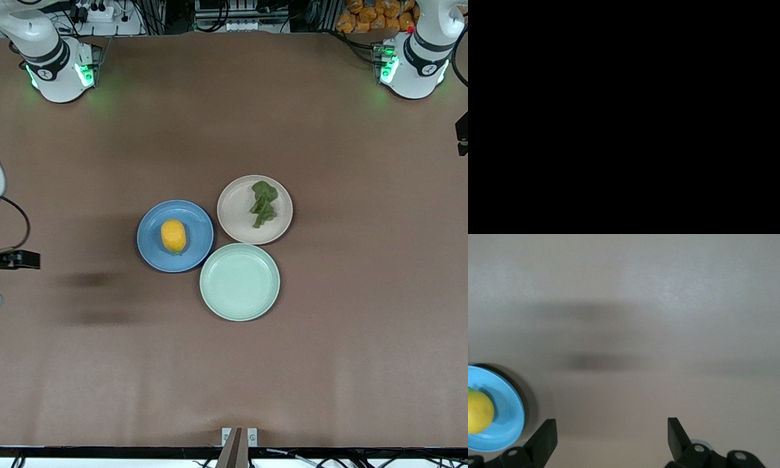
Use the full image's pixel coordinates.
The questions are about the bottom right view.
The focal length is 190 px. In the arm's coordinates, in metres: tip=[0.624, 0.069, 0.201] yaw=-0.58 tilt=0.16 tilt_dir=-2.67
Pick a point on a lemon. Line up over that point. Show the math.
Lemon: pixel (477, 410)
Going straight down, the gripper lands at: (626, 356)
Gap right in the picture ≈ -0.281 m
Gap up in the picture ≈ -0.097 m
Picture right, in the arm's axes = (cos(yaw), sin(yaw)) = (cos(-0.58), sin(-0.58)) = (0.836, -0.548)
Picture up, in the arm's axes = (-sin(yaw), cos(yaw)) = (0.548, 0.836)
Move = gap right * picture right + gap up * picture up = -0.281 * (0.836, -0.548) + (-0.097) * (0.548, 0.836) = (-0.288, 0.073) m
Goal = tip + move = (0.624, 0.069) + (-0.288, 0.073) = (0.336, 0.142) m
Length of the move = sqrt((-0.288)^2 + 0.073^2) = 0.297 m
Lined up before moving (within 0.02 m)? 0.297 >= 0.02, so no
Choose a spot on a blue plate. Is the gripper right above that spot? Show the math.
Blue plate: pixel (509, 404)
Going straight down, the gripper lands at: (626, 356)
Gap right in the picture ≈ -0.250 m
Gap up in the picture ≈ -0.109 m
Picture right, in the arm's axes = (cos(yaw), sin(yaw)) = (cos(-0.58), sin(-0.58)) = (0.836, -0.548)
Picture up, in the arm's axes = (-sin(yaw), cos(yaw)) = (0.548, 0.836)
Move = gap right * picture right + gap up * picture up = -0.250 * (0.836, -0.548) + (-0.109) * (0.548, 0.836) = (-0.269, 0.046) m
Goal = tip + move = (0.624, 0.069) + (-0.269, 0.046) = (0.355, 0.115) m
Length of the move = sqrt((-0.269)^2 + 0.046^2) = 0.273 m
Lined up (within 0.02 m)? 0.273 >= 0.02, so no
